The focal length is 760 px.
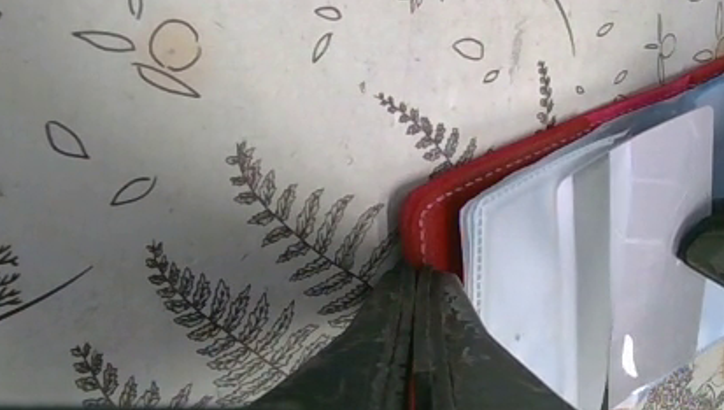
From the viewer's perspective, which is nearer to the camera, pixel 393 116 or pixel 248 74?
pixel 248 74

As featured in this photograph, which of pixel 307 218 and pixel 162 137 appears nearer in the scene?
pixel 162 137

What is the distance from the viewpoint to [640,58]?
0.179 metres

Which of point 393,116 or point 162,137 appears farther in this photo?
point 393,116

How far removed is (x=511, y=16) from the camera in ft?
0.479

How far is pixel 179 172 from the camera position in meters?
0.114

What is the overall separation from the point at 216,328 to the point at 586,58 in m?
0.099

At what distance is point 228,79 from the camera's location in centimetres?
11.3

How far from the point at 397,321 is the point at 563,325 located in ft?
0.267

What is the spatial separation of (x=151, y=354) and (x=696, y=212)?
0.501 feet

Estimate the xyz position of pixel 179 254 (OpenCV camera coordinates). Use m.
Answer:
(-0.028, 0.008, 0.119)

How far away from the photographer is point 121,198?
0.360 feet

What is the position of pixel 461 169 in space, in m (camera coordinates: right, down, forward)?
(0.020, -0.007, 0.150)

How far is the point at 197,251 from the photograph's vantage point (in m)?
0.120

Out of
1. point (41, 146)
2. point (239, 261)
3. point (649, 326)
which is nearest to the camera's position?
point (41, 146)

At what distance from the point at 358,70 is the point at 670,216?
0.110 metres

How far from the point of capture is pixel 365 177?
137mm

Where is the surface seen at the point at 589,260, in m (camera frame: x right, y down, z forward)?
(0.055, 0.013, 0.177)

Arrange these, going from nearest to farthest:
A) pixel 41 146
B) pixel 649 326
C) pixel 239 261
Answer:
1. pixel 41 146
2. pixel 239 261
3. pixel 649 326

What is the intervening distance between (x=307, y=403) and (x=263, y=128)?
0.052m

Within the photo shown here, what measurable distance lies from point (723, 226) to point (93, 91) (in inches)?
6.27

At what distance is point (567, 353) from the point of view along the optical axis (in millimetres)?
184

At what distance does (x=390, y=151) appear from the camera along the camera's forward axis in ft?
0.454
